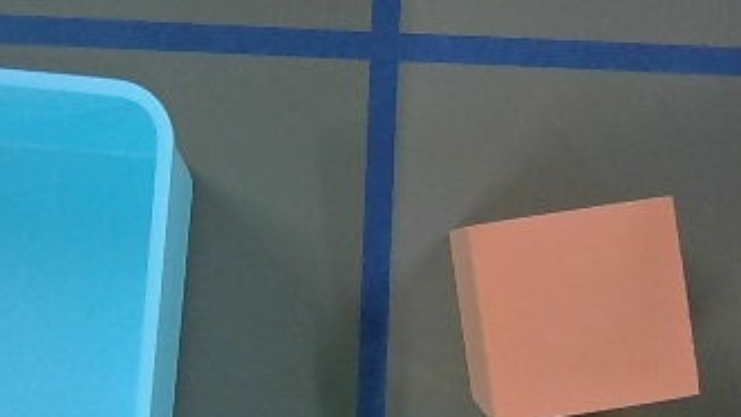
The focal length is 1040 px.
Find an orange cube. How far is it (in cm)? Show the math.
Position in the image: (574, 301)
Endpoints: (560, 214), (589, 411)
Span in pixels = √((589 − 560)² + (411 − 214)²) = 199 px
Physical span ≈ 6.0 cm
Distance = focal length × physical span / span in pixels = 1040 × 6.0 / 199 = 31.4 cm
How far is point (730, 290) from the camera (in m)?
0.37
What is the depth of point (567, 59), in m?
0.37
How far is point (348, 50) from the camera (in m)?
0.37
